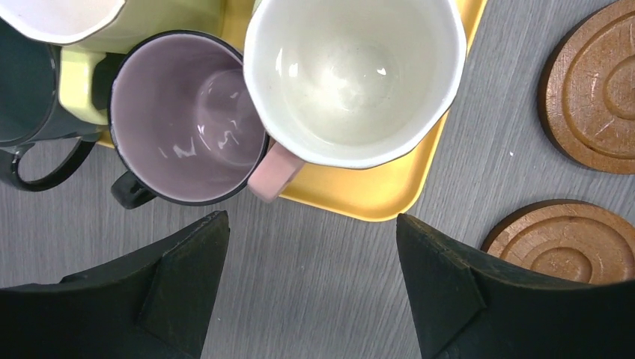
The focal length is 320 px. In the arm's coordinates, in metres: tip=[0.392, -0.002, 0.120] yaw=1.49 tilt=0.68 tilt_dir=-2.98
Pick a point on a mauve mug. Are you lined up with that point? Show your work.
Mauve mug: at (190, 138)
Going straight down, the gripper lands at: (339, 177)
Gap right in the picture ≈ -0.109 m
Gap up in the picture ≈ 0.029 m
Picture right, in the arm's axes = (cos(yaw), sin(yaw)) = (cos(1.49), sin(1.49)) = (0.081, 0.997)
Picture up, in the arm's axes = (-sin(yaw), cos(yaw)) = (-0.997, 0.081)
Move = gap right * picture right + gap up * picture up = -0.109 * (0.081, 0.997) + 0.029 * (-0.997, 0.081) = (-0.038, -0.106) m
Target = tip + move = (0.392, -0.002) + (-0.038, -0.106) = (0.354, -0.108) m
Length of the move = sqrt((-0.038)^2 + (-0.106)^2) = 0.113 m
Lined up (within 0.02 m)? 0.113 >= 0.02, so no
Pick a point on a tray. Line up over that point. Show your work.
Tray: at (369, 194)
Going straight down, the gripper lands at: (339, 177)
Gap right in the picture ≈ 0.023 m
Gap up in the picture ≈ -0.013 m
Picture right, in the arm's axes = (cos(yaw), sin(yaw)) = (cos(1.49), sin(1.49)) = (0.081, 0.997)
Picture up, in the arm's axes = (-sin(yaw), cos(yaw)) = (-0.997, 0.081)
Move = gap right * picture right + gap up * picture up = 0.023 * (0.081, 0.997) + (-0.013) * (-0.997, 0.081) = (0.015, 0.022) m
Target = tip + move = (0.392, -0.002) + (0.015, 0.022) = (0.407, 0.020) m
Length of the move = sqrt(0.015^2 + 0.022^2) = 0.027 m
Already lined up (within 0.02 m)? 0.027 >= 0.02, so no
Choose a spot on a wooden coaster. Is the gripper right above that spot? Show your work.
Wooden coaster: at (563, 238)
Going straight down, the gripper lands at: (339, 177)
Gap right in the picture ≈ 0.161 m
Gap up in the picture ≈ -0.038 m
Picture right, in the arm's axes = (cos(yaw), sin(yaw)) = (cos(1.49), sin(1.49)) = (0.081, 0.997)
Picture up, in the arm's axes = (-sin(yaw), cos(yaw)) = (-0.997, 0.081)
Move = gap right * picture right + gap up * picture up = 0.161 * (0.081, 0.997) + (-0.038) * (-0.997, 0.081) = (0.051, 0.157) m
Target = tip + move = (0.392, -0.002) + (0.051, 0.157) = (0.443, 0.155) m
Length of the move = sqrt(0.051^2 + 0.157^2) = 0.165 m
Lined up (within 0.02 m)? 0.165 >= 0.02, so no
